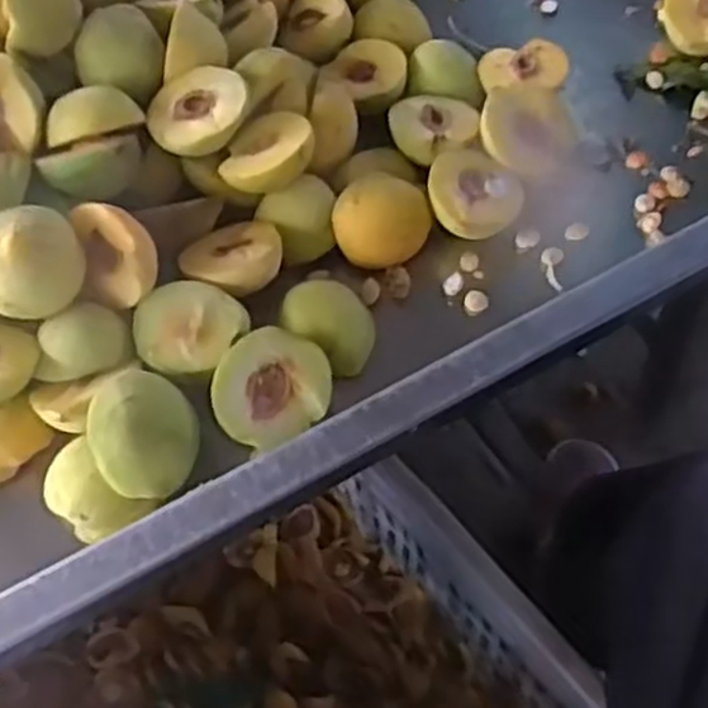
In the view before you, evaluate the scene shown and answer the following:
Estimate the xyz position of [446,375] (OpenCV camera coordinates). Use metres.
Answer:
(0.048, 0.011, 0.478)

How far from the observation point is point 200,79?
0.583m

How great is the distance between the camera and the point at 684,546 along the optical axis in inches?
17.16

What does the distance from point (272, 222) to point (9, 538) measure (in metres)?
0.240

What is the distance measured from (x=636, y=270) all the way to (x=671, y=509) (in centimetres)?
12.8

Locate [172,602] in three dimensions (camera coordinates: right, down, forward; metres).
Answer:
(-0.146, 0.201, 0.753)

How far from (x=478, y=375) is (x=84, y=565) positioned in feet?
0.696

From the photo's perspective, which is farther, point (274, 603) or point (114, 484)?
point (274, 603)

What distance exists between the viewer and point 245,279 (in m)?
0.576

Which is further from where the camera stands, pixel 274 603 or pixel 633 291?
pixel 274 603

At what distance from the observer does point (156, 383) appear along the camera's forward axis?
490mm

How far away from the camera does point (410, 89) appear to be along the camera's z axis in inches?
25.24

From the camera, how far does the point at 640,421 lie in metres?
0.968

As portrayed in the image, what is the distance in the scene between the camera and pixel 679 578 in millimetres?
434

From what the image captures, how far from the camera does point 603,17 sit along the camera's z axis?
0.691 metres

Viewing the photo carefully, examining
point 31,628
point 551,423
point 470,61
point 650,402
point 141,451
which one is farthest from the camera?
point 551,423

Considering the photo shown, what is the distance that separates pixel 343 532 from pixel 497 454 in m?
0.330

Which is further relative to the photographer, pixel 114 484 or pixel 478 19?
pixel 478 19

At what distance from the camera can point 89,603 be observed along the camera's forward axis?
42.7 cm

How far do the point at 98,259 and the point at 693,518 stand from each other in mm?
347

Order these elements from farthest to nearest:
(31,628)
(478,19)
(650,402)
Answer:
(650,402) > (478,19) > (31,628)

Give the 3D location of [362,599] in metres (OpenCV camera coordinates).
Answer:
(0.007, 0.203, 0.763)

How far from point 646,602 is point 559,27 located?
44.5 cm
